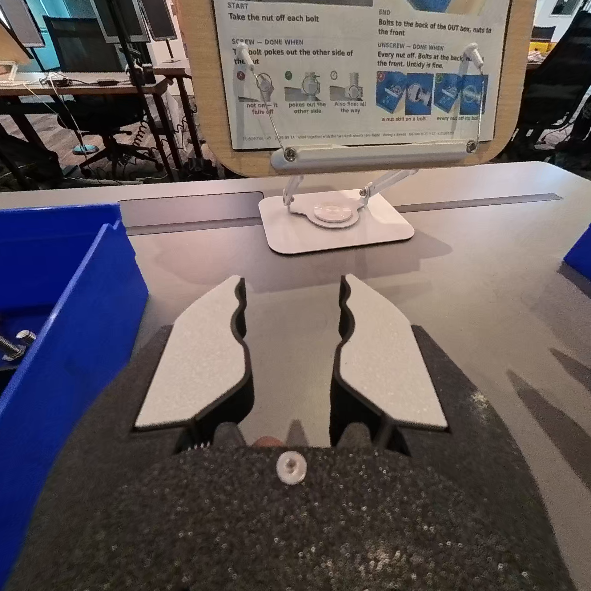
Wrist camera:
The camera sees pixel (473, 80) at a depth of 25.5cm.
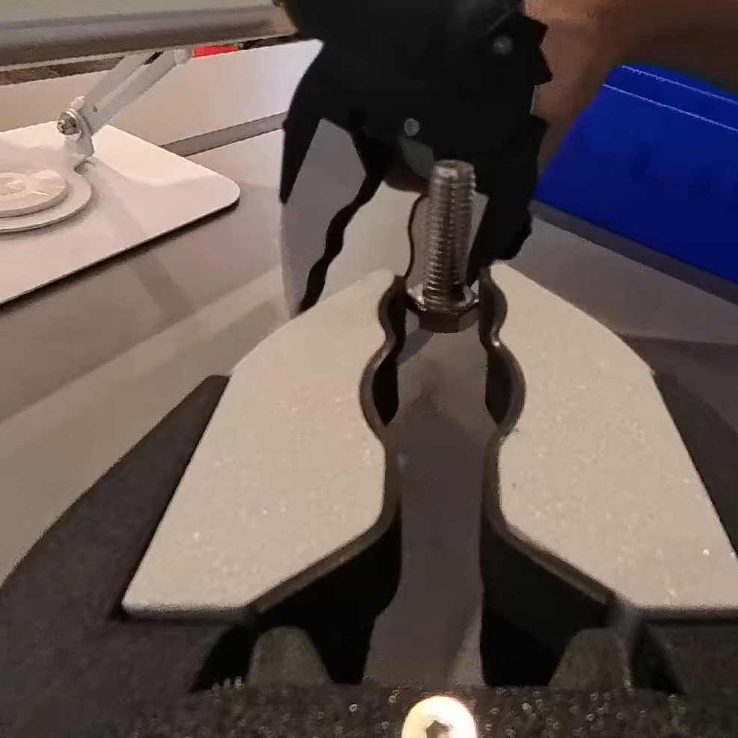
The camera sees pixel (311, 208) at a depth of 24.6cm.
